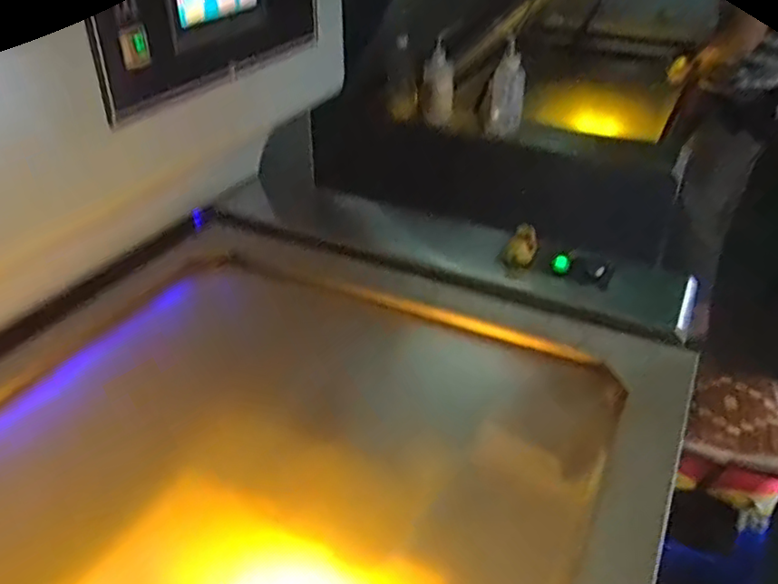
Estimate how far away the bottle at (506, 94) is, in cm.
159.5
